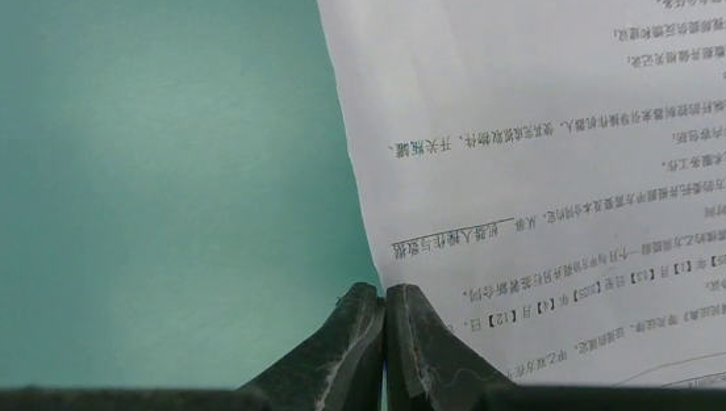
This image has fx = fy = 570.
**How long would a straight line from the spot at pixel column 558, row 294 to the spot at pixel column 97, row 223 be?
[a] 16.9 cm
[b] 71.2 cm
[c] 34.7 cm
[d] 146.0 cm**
[a] 16.9 cm

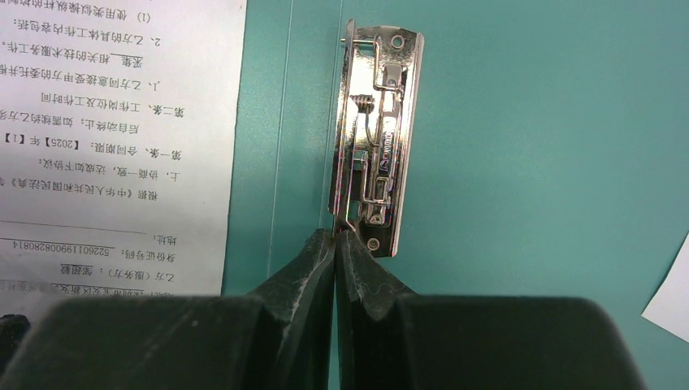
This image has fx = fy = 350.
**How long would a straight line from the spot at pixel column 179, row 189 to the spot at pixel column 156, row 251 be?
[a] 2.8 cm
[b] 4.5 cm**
[a] 2.8 cm

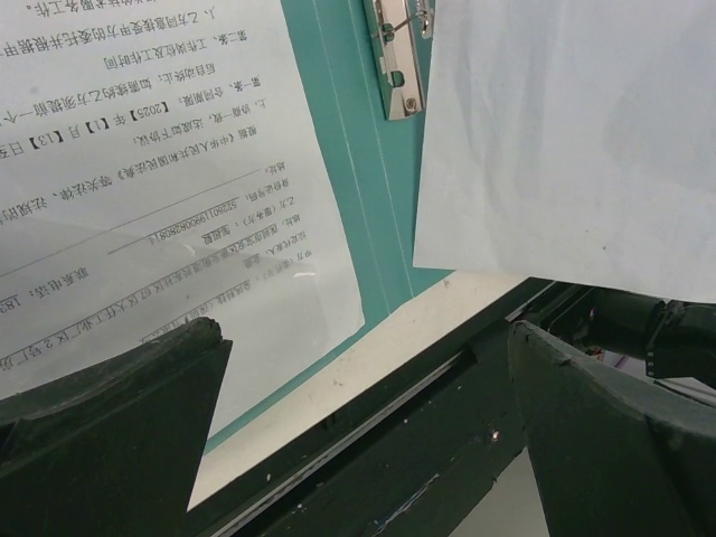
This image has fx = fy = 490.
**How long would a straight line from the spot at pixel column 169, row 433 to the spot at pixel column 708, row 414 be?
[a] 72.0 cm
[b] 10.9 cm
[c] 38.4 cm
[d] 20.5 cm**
[b] 10.9 cm

